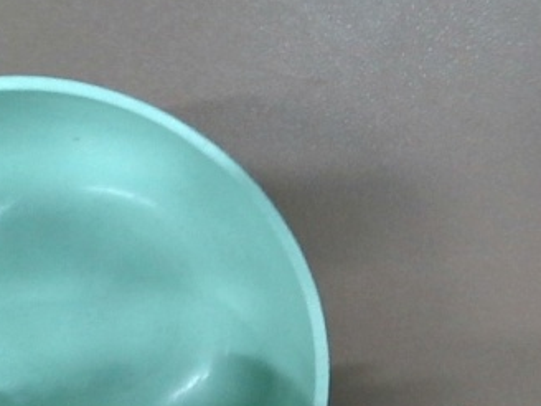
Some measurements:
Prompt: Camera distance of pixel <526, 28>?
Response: About 185 millimetres.

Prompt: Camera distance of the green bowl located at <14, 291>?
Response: About 189 millimetres.

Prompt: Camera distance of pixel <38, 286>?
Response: About 189 millimetres.

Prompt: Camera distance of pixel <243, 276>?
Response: About 179 millimetres.

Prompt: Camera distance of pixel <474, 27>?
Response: About 185 millimetres.

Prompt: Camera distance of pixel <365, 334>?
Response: About 197 millimetres.

